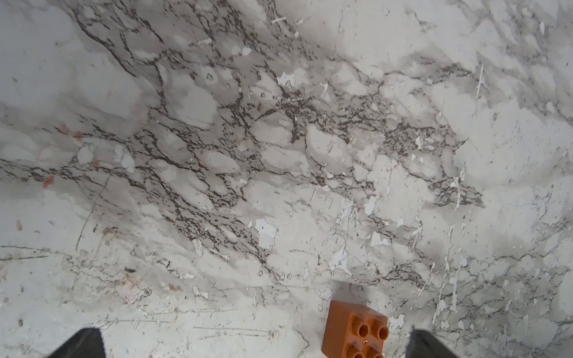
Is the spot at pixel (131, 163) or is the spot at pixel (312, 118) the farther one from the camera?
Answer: the spot at pixel (312, 118)
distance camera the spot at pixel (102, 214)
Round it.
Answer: ~14 cm
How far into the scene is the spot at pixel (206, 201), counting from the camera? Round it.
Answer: ~17 cm
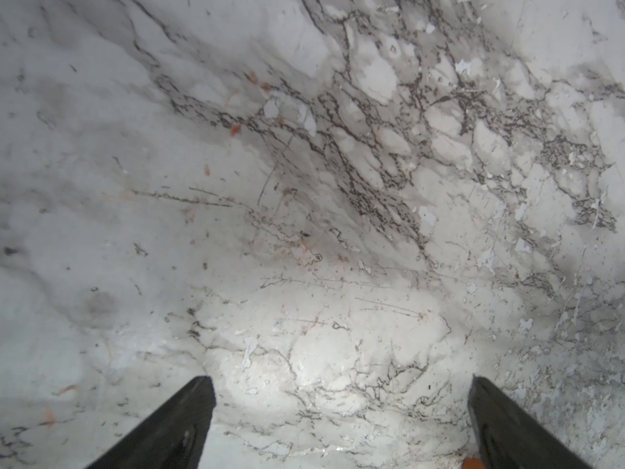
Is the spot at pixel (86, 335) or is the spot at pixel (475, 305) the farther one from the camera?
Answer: the spot at pixel (475, 305)
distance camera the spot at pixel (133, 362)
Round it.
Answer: ~12 cm
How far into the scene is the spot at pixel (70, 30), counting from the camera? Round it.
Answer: ~11 cm
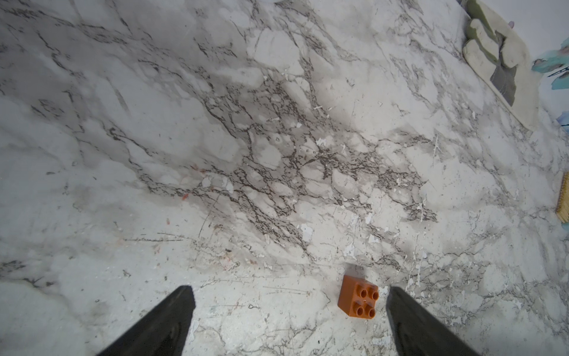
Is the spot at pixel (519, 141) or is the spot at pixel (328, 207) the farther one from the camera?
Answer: the spot at pixel (519, 141)
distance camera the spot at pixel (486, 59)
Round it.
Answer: ~32 cm
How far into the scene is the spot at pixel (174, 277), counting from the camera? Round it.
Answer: ~16 cm
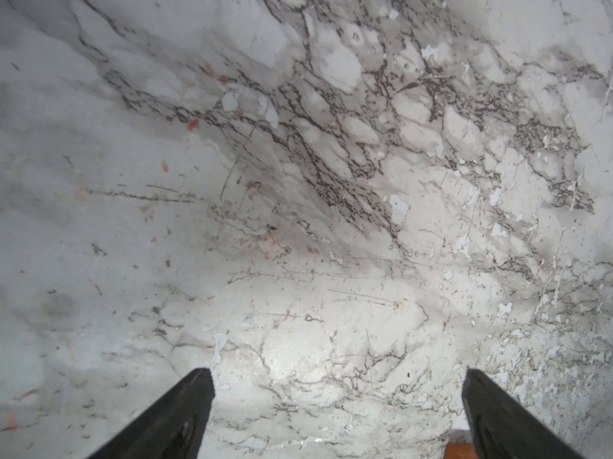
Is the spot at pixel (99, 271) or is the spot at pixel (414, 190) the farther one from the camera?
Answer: the spot at pixel (414, 190)
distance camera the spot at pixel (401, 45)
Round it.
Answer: ~14 cm
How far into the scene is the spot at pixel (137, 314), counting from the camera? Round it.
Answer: ~12 cm
